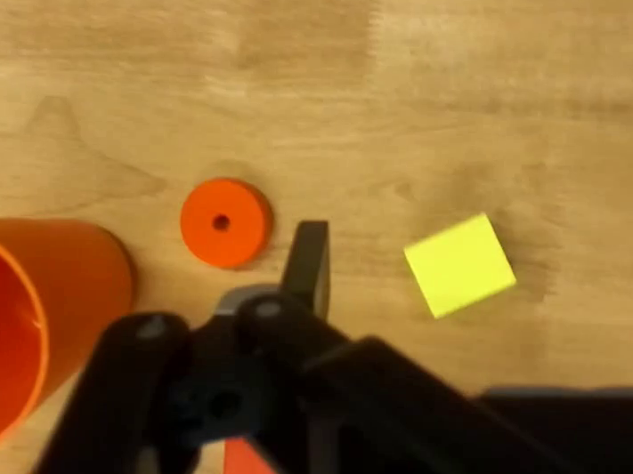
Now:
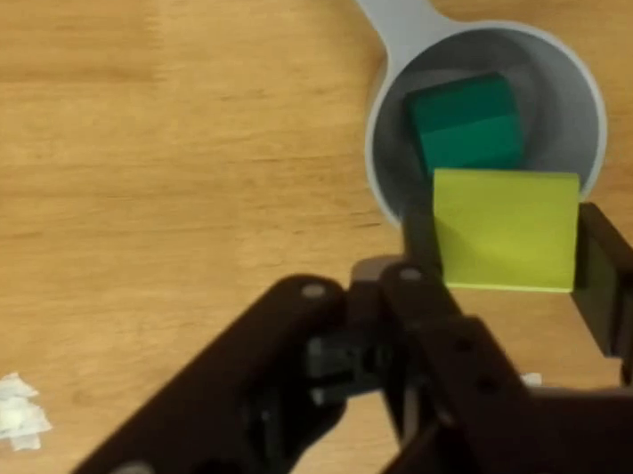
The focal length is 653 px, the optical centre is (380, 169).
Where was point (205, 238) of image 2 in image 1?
out of view
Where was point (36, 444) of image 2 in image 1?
out of view
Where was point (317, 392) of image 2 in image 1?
on the gripper
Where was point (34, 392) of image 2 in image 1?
out of view
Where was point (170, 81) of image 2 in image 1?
hidden
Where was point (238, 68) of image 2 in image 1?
hidden
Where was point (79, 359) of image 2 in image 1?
out of view
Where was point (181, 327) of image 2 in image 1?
out of view
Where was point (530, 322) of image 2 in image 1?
out of view
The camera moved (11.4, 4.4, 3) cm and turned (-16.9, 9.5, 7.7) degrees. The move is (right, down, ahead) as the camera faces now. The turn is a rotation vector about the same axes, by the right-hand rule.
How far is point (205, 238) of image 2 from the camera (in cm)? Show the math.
Same point in image 1: out of view, so can't triangulate
Estimated depth ≈ 29.1 cm
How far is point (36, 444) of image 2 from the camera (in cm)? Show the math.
Same point in image 1: out of view, so can't triangulate
Estimated depth ≈ 31.8 cm
